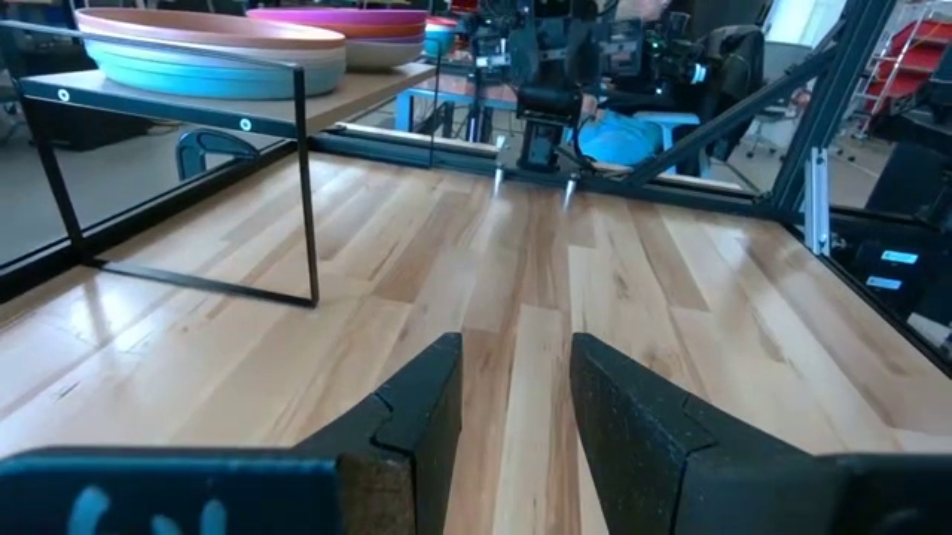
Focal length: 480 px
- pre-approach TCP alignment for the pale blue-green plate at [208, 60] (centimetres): 18.8 left, 7.9 up
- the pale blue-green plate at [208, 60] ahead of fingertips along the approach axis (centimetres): 24.4
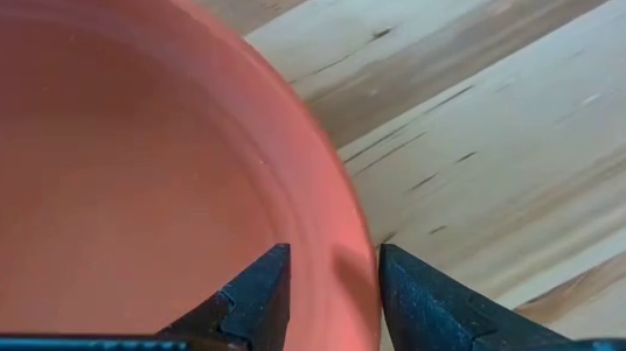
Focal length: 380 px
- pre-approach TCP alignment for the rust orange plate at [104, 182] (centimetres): 7.3 left, 1.9 up
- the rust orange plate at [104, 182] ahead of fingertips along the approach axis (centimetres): 1.5
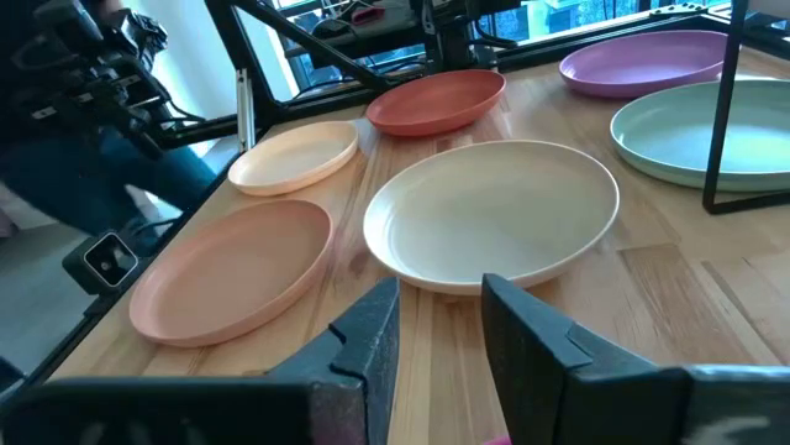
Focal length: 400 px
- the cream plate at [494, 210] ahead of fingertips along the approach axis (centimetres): 24.4
